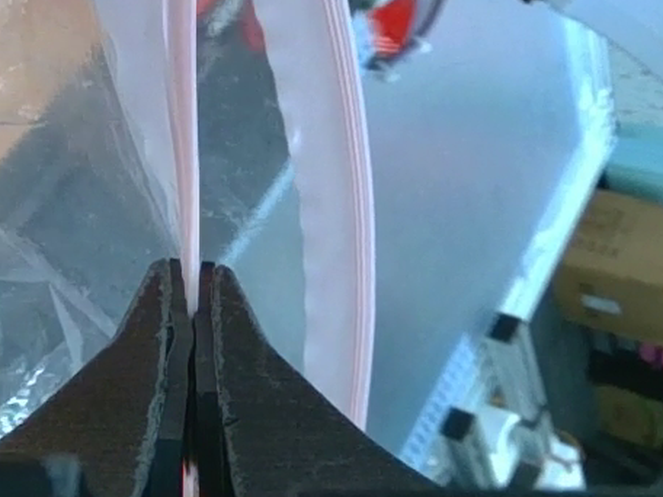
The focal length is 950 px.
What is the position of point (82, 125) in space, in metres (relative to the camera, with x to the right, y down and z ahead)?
(-0.107, -0.052, 0.391)

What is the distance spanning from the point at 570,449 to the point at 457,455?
0.274 meters

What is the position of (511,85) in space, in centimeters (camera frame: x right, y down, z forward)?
(15.4, -14.5, 84.8)

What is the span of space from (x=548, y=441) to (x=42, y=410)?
103.3 centimetres

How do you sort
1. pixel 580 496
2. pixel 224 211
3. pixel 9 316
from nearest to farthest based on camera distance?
1. pixel 580 496
2. pixel 9 316
3. pixel 224 211

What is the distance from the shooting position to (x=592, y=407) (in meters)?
4.408

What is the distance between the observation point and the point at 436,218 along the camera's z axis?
78.3 cm

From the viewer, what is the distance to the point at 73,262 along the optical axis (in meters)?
0.406

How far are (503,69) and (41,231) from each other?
0.534m

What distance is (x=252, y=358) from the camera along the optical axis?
0.339 feet

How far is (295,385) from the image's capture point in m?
0.097

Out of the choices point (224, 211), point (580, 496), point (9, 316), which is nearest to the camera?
point (580, 496)

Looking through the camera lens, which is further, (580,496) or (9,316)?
(9,316)

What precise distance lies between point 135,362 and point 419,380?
74.1cm

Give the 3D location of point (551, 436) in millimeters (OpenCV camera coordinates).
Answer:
(231, 200, 1081)

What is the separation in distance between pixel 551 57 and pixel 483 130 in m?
0.147

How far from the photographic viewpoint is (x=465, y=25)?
74.1cm

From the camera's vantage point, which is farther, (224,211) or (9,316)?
(224,211)

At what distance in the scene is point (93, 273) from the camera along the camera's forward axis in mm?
415

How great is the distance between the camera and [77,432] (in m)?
0.081

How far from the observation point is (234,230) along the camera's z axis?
0.538 meters

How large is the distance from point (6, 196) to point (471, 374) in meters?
0.619
